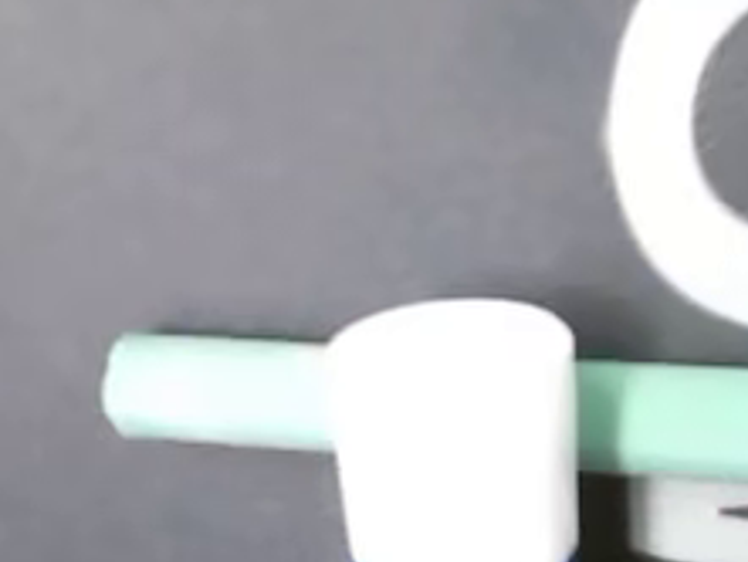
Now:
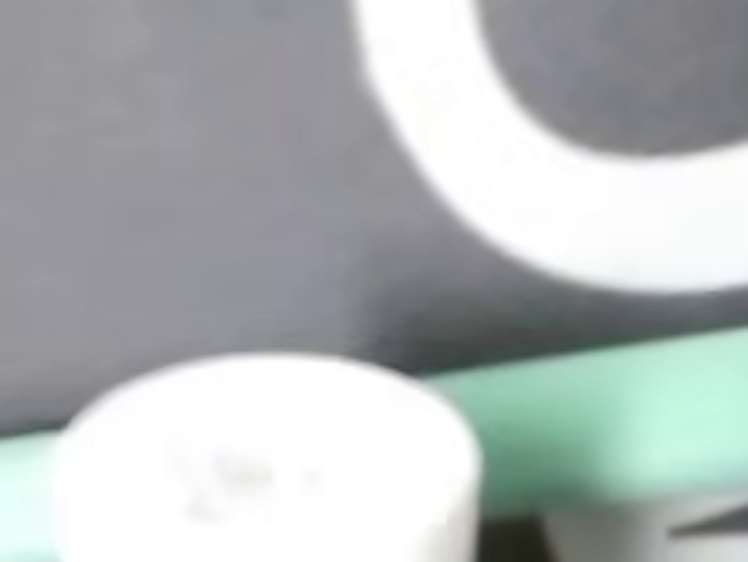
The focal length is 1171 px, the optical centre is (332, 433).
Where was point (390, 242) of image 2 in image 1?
[581, 254]
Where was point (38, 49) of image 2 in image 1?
[368, 57]
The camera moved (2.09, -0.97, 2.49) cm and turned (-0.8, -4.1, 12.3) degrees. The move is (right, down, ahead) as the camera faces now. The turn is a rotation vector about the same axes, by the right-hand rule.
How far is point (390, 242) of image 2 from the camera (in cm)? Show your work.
Same point in image 1: (581, 254)
Lens distortion: small
Corrected for the turn = (581, 254) rotated by (0.8, 4.1, -12.3) degrees = (623, 175)
Shift in x = 623 − 390 = 233 px
Pixels from centre = 623 − 332 = 291 px
Depth = (focal length × move right − pixels from centre × move ahead) / shift = (1171 × 2.09 − 291 × 2.49) / 233 = (2447.39 − 724.59) / 233 = 1722.8 / 233 = 7.4 cm
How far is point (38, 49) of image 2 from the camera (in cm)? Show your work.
Same point in image 1: (368, 57)
Lens distortion: small
Corrected for the turn = (368, 57) rotated by (0.8, 4.1, -12.3) degrees = (368, 30)
Shift in x = 368 − 38 = 330 px
Pixels from centre = 368 − 332 = 36 px
Depth = (focal length × move right − pixels from centre × move ahead) / shift = (1171 × 2.09 − 36 × 2.49) / 330 = (2447.39 − 89.64) / 330 = 2357.75 / 330 = 7.1 cm
